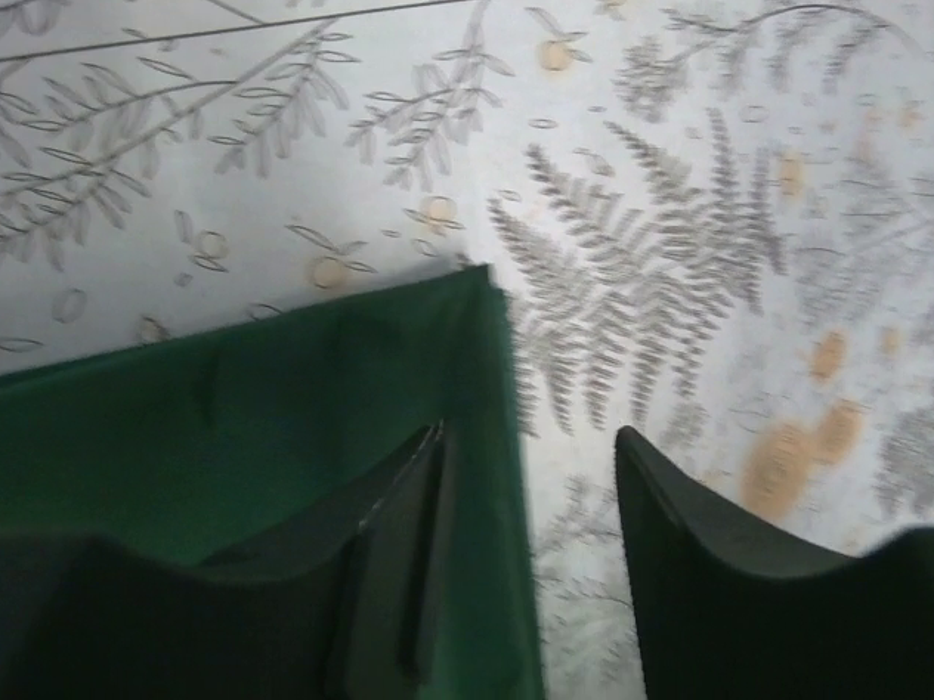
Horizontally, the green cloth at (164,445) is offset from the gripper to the left.
